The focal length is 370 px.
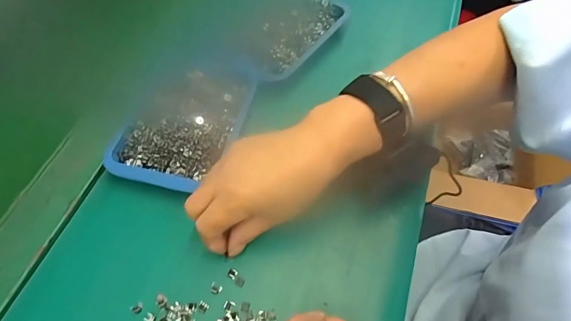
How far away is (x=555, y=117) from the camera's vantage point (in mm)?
265

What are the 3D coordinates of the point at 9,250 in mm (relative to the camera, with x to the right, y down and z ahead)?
(-241, 78, 324)

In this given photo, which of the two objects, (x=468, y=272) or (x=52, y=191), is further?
(x=468, y=272)

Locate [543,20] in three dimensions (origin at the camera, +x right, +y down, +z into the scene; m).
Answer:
(0.184, -0.100, 0.266)

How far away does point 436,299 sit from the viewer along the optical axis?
428 mm

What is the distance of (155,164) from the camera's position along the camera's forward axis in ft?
1.14

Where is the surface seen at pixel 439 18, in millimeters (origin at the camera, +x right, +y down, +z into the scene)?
(433, -399, 1047)

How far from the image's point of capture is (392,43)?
1141 millimetres

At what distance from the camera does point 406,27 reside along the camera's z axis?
1096 millimetres

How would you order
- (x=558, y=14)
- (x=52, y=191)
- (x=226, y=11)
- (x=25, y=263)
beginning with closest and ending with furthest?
(x=558, y=14), (x=25, y=263), (x=52, y=191), (x=226, y=11)

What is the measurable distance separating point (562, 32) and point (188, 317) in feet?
1.11

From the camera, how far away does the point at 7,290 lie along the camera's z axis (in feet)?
1.01

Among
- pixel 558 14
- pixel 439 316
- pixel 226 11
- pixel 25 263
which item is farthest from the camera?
pixel 226 11

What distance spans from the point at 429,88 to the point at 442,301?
0.862ft

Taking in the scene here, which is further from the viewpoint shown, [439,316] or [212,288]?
[439,316]

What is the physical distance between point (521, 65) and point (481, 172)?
3.008 feet

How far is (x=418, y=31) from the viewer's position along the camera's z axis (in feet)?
3.61

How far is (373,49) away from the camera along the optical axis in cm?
117.4

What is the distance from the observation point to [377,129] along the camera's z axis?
0.28 meters

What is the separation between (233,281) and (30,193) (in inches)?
8.51

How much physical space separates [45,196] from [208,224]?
0.604ft

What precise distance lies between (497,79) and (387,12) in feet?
2.84

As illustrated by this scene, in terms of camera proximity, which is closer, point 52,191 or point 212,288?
point 212,288
